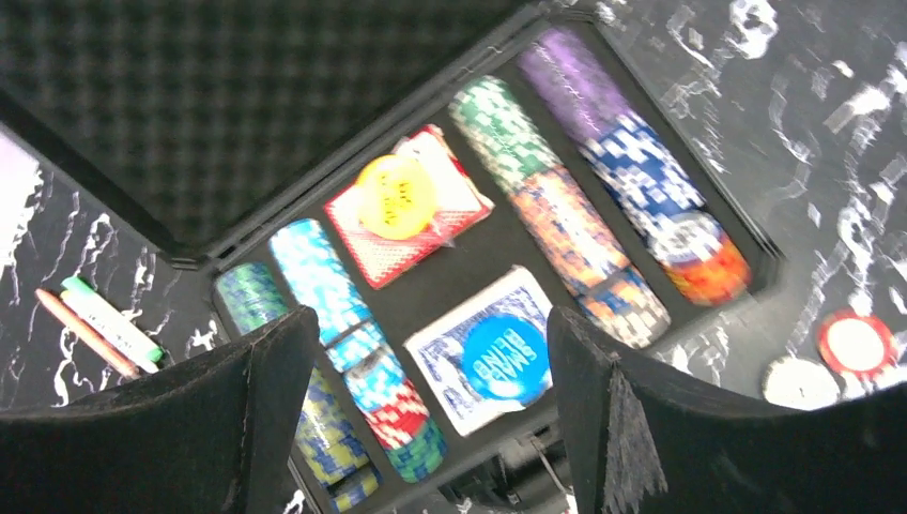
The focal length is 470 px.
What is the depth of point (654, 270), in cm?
26.6
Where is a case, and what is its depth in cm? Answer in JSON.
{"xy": [212, 111], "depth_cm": 30.5}
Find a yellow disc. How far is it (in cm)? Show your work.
Position in the image: (395, 181)
Endpoints: (394, 156), (400, 240)
Size in pixels = √((400 - 394)² + (240 - 156)²) = 84 px
Physical size ≈ 5.2 cm
Depth = focal length × physical size / size in pixels = 470 × 5.2 / 84 = 29.1 cm
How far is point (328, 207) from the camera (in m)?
0.309
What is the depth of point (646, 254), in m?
0.267
